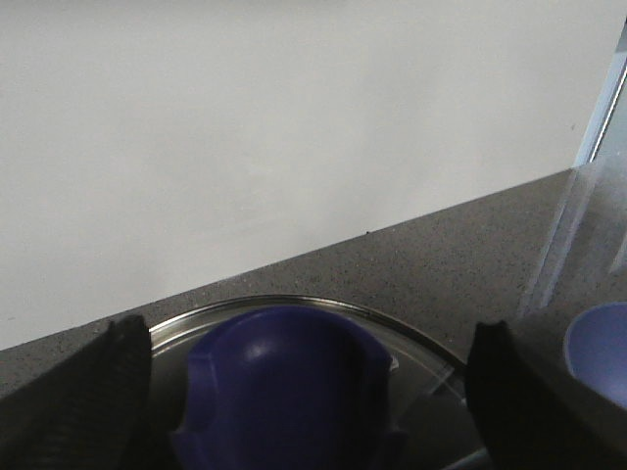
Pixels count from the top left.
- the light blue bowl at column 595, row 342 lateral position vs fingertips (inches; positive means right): 7.6
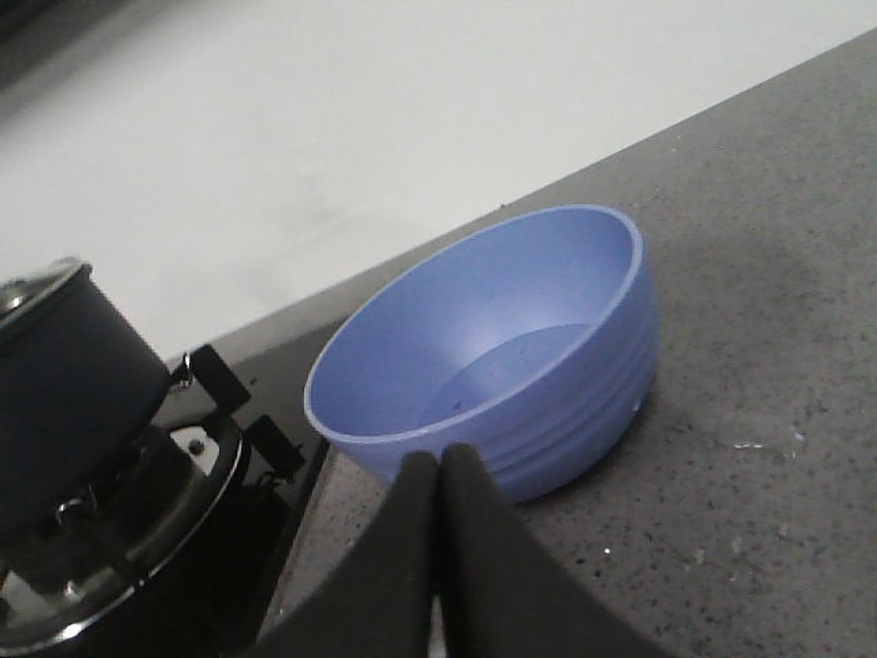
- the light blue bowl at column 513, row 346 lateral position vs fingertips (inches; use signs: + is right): 1.5
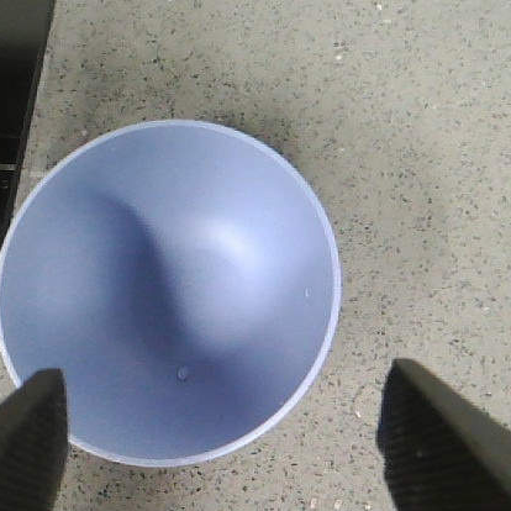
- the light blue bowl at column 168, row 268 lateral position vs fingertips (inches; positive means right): -1.2
